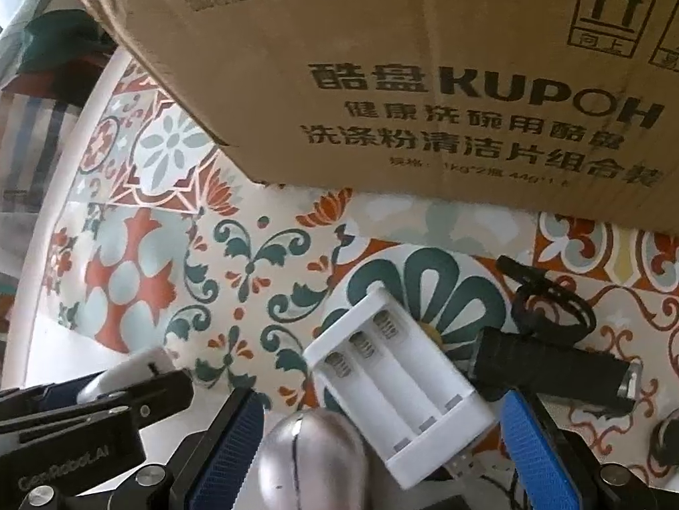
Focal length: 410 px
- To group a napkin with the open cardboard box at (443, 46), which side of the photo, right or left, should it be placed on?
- Right.
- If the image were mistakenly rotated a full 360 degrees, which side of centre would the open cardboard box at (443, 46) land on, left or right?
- Right.
